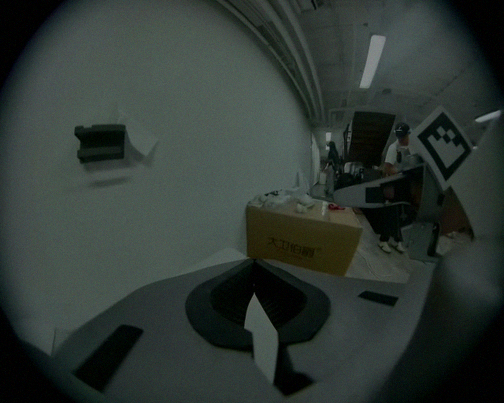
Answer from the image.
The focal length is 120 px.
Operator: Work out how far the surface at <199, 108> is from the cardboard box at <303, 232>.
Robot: 93.2cm
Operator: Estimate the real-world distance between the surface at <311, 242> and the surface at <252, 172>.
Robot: 68.4cm
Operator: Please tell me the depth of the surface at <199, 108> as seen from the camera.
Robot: 49.2cm
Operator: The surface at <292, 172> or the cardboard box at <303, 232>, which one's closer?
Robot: the cardboard box at <303, 232>
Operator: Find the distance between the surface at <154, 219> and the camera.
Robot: 41.1cm
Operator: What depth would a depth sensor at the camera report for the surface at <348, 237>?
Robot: 56.3cm
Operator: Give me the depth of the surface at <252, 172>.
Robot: 96.6cm
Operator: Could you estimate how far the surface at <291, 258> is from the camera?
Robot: 78.9cm
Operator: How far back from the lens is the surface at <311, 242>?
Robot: 69.2cm
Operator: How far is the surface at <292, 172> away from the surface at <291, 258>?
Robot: 147.9cm
